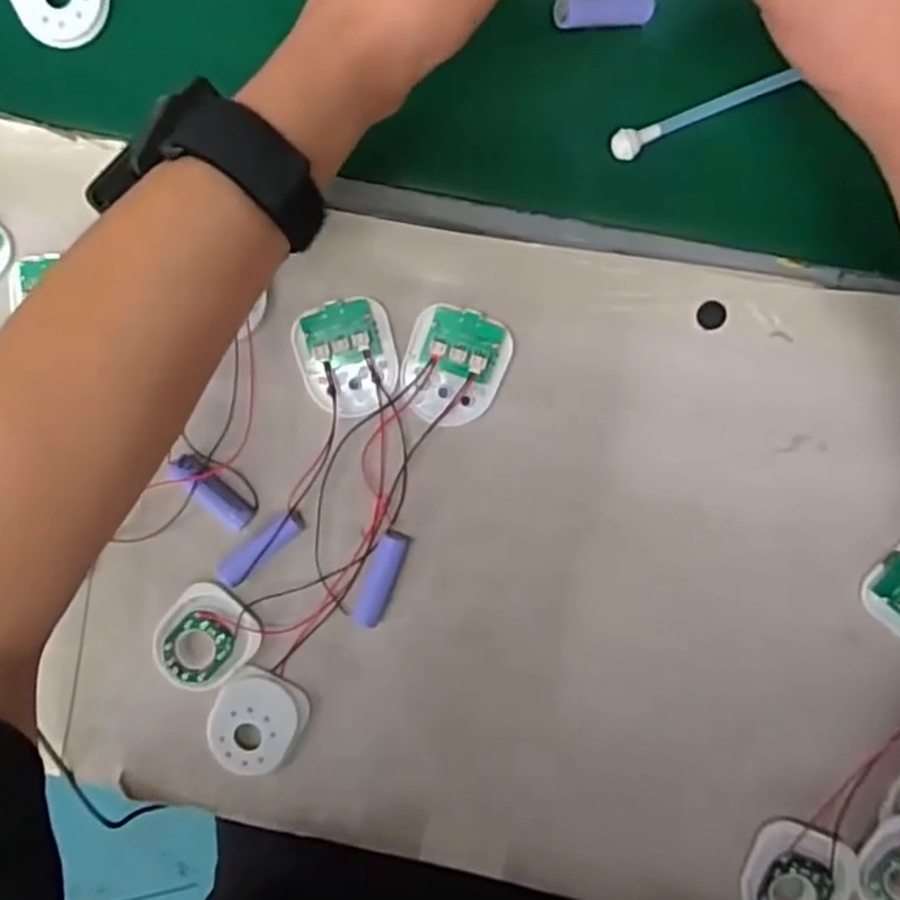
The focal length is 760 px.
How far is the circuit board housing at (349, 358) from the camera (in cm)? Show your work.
Edge pixels: (345, 298), (345, 418)
Actual span: about 6.0 cm
Span in pixels = 418 - 298 = 120 px
Depth = focal length * actual span / span in pixels = 760 * 6.0 / 120 = 38.0 cm
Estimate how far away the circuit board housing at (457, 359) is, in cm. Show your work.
Edge pixels: (446, 303), (446, 427)
Actual span: about 6.0 cm
Span in pixels = 427 - 303 = 124 px
Depth = focal length * actual span / span in pixels = 760 * 6.0 / 124 = 36.8 cm
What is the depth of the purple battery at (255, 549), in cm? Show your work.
Edge pixels: (220, 581), (300, 513)
Actual span: about 5.4 cm
Span in pixels = sqrt((300 - 220)^2 + (581 - 513)^2) = 105 px
Depth = focal length * actual span / span in pixels = 760 * 5.4 / 105 = 39.1 cm
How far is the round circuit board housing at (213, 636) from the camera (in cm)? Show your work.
Edge pixels: (240, 601), (167, 679)
Actual span: about 5.6 cm
Span in pixels = sqrt((240 - 167)^2 + (679 - 601)^2) = 107 px
Depth = focal length * actual span / span in pixels = 760 * 5.6 / 107 = 39.8 cm
